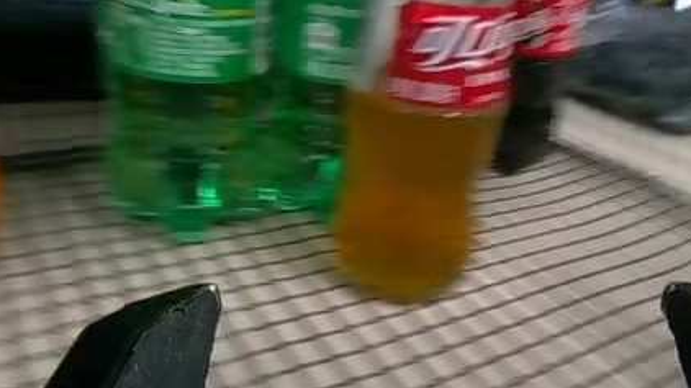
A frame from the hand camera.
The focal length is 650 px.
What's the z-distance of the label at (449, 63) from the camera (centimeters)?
Depth: 20.3 centimeters.
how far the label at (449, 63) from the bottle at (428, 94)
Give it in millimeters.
Roughly 12 millimeters in a straight line.
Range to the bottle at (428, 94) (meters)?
About 0.210 meters.
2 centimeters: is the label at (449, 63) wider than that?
yes
